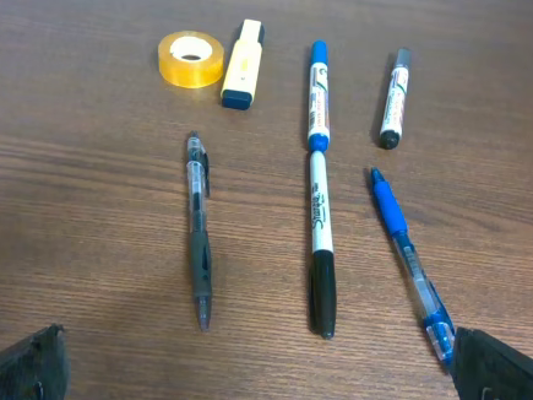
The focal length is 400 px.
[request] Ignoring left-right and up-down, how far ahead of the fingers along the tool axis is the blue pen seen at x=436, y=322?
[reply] 10.0 cm
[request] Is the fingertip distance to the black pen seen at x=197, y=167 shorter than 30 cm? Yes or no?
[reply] Yes
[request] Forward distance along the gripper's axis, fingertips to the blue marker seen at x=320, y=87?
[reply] 26.4 cm
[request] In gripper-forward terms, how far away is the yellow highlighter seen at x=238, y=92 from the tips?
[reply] 24.8 cm
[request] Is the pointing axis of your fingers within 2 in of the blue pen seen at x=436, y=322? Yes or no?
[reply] No
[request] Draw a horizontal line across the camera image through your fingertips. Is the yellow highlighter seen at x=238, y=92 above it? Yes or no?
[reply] Yes
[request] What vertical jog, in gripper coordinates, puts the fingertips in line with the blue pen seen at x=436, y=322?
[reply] Down by 7.9 cm
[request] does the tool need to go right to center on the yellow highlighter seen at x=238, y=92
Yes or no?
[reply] No
